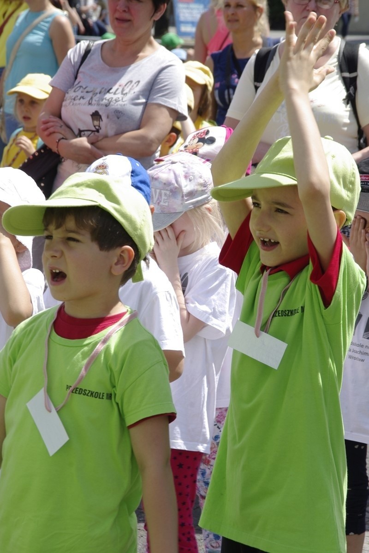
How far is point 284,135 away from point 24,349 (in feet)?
12.3

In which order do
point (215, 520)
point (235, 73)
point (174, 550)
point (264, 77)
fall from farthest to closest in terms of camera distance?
point (235, 73) → point (264, 77) → point (215, 520) → point (174, 550)

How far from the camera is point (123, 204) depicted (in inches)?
177

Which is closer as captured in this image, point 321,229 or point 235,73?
point 321,229

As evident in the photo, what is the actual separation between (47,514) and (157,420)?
0.38 metres

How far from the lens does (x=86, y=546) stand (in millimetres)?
4172

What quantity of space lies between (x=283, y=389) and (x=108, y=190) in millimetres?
820

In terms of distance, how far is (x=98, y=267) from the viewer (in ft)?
14.9

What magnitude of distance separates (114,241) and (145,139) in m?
3.90

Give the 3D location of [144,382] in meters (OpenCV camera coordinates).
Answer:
(-0.11, 0.28, 4.27)

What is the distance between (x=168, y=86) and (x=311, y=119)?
4.08m

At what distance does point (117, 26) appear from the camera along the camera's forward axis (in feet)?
28.4

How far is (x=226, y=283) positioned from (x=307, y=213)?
225 centimetres

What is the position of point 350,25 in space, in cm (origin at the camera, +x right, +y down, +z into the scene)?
(560, -847, 5403)

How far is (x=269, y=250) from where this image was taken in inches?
196

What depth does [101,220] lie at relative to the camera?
14.8 ft

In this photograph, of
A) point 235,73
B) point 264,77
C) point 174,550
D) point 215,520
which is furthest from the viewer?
point 235,73

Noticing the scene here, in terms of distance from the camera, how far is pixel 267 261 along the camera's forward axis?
4996 millimetres

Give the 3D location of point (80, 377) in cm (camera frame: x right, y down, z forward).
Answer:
(-28, 27, 430)

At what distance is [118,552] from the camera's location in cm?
426

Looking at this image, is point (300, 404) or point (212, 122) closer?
point (300, 404)

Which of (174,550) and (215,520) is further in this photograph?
(215,520)

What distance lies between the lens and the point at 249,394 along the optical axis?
490 cm
